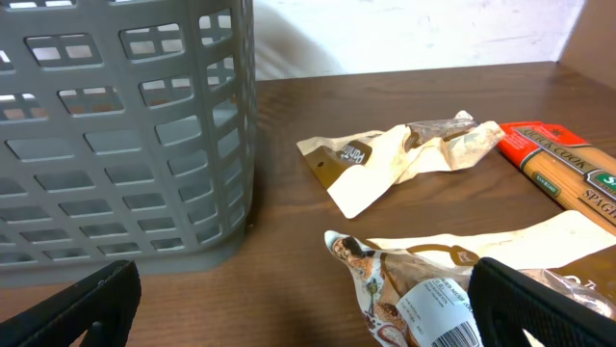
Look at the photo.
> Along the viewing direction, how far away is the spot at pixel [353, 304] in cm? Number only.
23.4
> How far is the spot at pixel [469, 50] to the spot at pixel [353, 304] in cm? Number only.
55.1
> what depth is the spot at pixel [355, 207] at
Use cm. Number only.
28.8
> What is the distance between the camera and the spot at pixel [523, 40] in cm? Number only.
58.1
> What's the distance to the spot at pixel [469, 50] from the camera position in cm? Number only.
58.4
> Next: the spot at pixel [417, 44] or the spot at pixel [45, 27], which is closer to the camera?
spot at pixel [45, 27]
